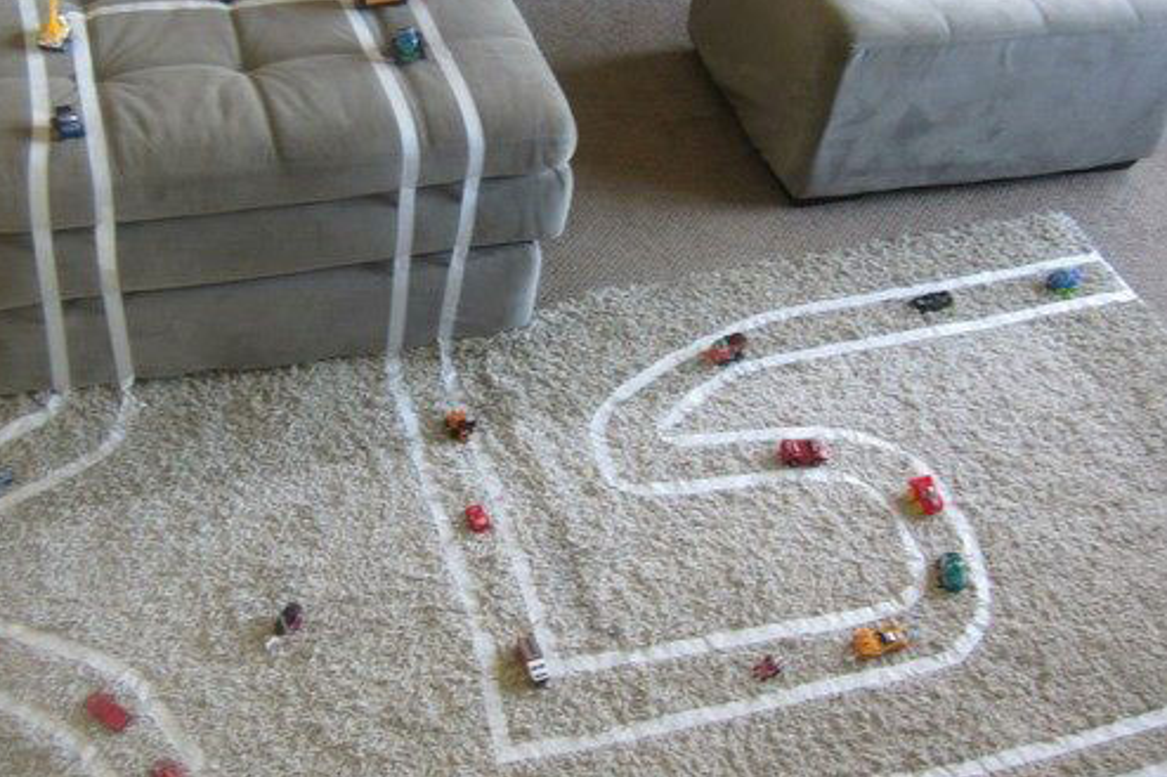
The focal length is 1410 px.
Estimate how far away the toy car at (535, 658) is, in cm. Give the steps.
Opposite edges: (521, 633), (543, 689)
True size ≈ 7.7 cm
Size in the image = √((543 − 521)² + (689 − 633)²) = 60 px
Depth = focal length × true size ÷ size in the image = 1410 × 7.7 ÷ 60 = 180.9 cm
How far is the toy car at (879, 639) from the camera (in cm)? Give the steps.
Opposite edges: (850, 650), (906, 633)
True size ≈ 7.9 cm
Size in the image = √((906 − 850)² + (650 − 633)²) = 59 px
Depth = focal length × true size ÷ size in the image = 1410 × 7.9 ÷ 59 = 188.8 cm
